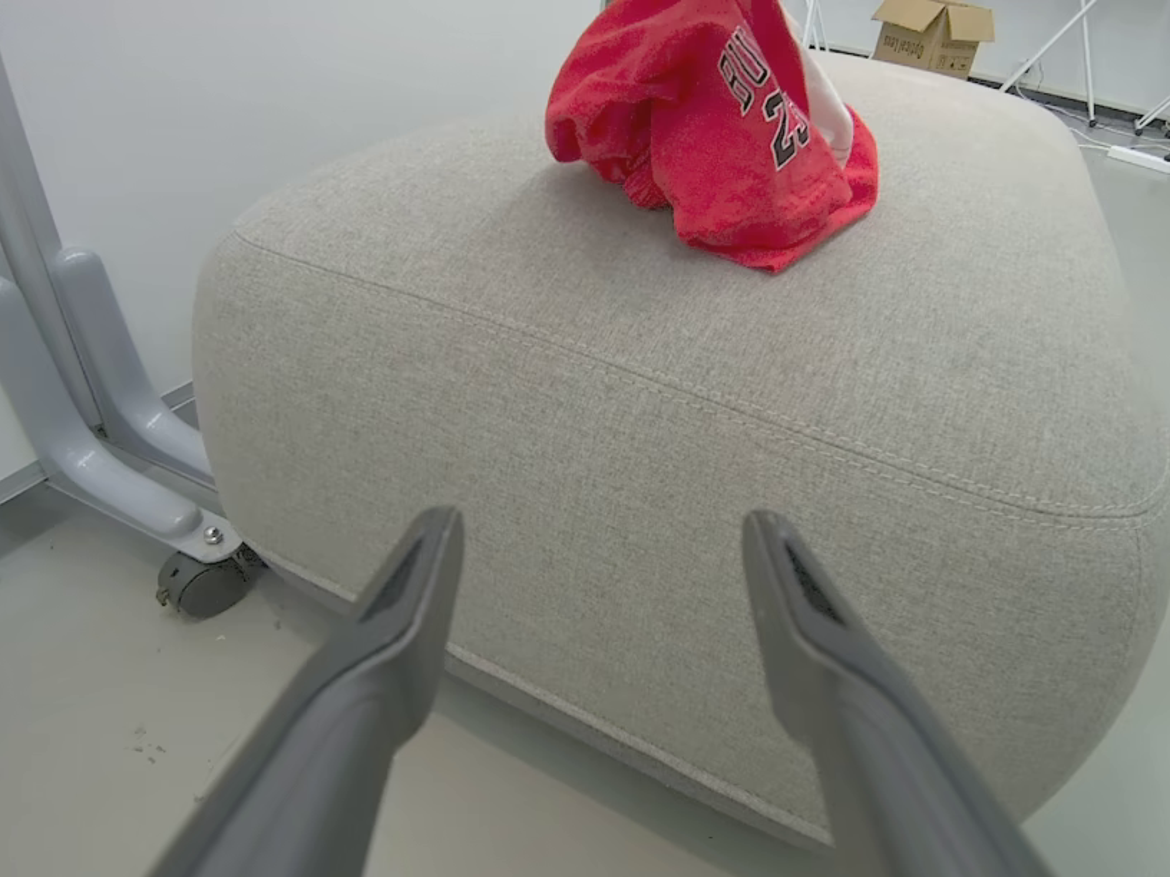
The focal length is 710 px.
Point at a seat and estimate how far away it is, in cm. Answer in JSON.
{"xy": [668, 401], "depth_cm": 30.8}
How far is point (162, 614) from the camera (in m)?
0.574
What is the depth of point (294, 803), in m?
0.063
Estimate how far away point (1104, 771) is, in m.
0.552
